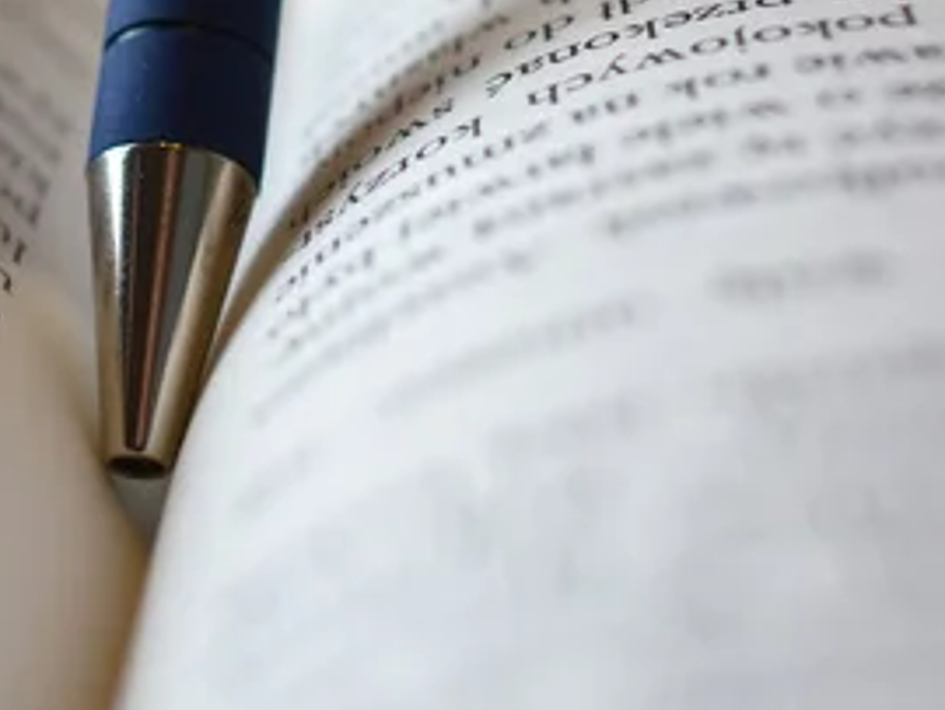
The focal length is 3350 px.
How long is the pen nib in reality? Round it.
Approximately 2 cm.

